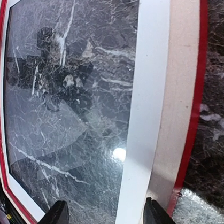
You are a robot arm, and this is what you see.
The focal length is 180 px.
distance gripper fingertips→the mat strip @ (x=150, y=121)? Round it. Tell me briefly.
Around 2 inches to the mat strip @ (x=150, y=121).
